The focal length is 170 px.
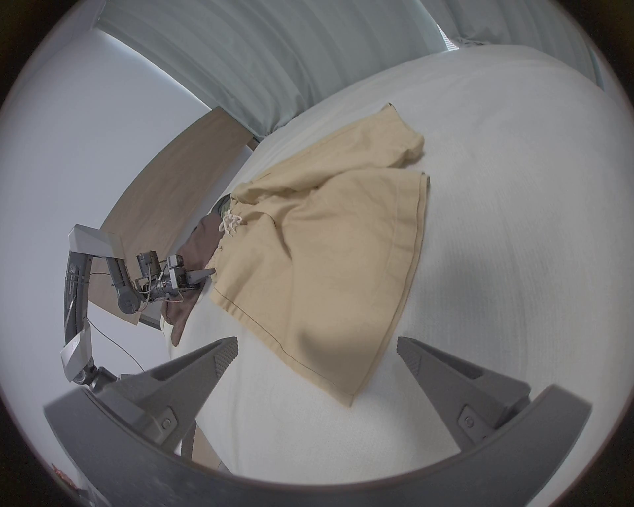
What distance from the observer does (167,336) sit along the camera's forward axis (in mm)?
468

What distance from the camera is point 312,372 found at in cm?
12.8

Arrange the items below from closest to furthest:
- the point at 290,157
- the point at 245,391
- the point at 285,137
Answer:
1. the point at 245,391
2. the point at 290,157
3. the point at 285,137

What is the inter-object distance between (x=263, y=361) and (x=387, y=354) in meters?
0.13

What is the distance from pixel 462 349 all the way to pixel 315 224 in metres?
0.19

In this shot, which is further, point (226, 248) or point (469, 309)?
point (226, 248)

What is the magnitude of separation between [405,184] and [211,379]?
0.19m

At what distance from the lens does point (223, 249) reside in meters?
0.34

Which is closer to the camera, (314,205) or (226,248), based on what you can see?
(314,205)

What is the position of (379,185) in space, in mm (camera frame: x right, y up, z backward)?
(62, 66, -155)

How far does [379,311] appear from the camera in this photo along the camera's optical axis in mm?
122

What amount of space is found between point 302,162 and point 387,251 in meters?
0.31

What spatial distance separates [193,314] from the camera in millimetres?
359

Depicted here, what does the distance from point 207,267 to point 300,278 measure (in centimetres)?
34.2

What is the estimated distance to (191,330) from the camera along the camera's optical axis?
327mm

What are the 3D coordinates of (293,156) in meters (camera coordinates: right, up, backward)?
(-0.063, 0.268, -0.429)

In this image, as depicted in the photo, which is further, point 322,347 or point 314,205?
point 314,205

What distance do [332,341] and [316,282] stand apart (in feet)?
0.18

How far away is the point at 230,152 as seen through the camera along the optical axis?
103.1 centimetres

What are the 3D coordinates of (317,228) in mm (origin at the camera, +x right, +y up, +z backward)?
(2, 30, -203)

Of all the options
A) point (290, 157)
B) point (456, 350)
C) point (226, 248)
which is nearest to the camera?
point (456, 350)

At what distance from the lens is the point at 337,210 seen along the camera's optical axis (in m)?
0.20

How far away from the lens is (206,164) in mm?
912
